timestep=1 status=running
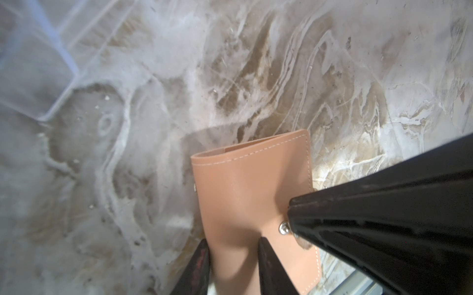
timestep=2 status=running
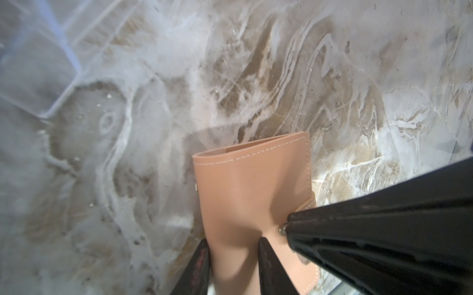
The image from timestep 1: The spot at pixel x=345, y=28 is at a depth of 131 millimeters.
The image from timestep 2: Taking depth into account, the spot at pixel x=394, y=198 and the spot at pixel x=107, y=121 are 119 millimeters apart.
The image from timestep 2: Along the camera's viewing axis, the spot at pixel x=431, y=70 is 211 millimeters out.
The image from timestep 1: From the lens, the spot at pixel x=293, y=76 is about 114 millimeters away.
